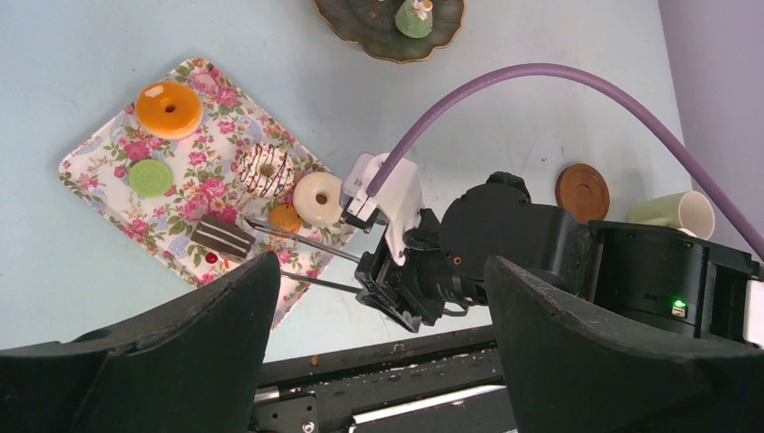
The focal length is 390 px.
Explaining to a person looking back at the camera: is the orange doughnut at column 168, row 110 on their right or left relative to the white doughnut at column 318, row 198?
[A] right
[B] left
A
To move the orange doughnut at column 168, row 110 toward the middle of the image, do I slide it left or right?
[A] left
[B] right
B
